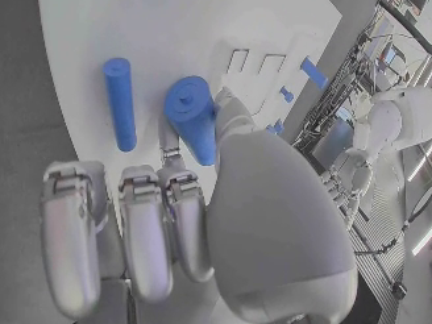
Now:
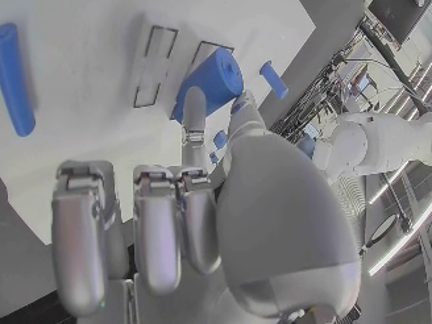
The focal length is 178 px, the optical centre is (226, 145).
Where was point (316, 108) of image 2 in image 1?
[347, 90]
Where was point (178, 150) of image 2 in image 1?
hidden
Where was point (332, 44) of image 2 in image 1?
[356, 26]
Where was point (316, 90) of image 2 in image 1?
[345, 72]
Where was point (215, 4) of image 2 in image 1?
[270, 21]
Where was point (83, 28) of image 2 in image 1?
[181, 54]
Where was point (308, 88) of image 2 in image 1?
[338, 72]
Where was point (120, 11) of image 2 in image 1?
[208, 38]
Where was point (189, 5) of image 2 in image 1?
[253, 26]
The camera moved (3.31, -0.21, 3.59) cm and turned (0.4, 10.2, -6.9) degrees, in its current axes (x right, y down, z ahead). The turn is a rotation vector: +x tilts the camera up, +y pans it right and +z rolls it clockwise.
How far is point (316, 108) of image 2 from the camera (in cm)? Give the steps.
In image 1: (347, 90)
Lens distortion: too large to triangulate
Estimated depth ~ 71.9 cm
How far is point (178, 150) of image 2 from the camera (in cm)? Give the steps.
In image 1: hidden, so can't triangulate
Estimated depth ~ 24.8 cm
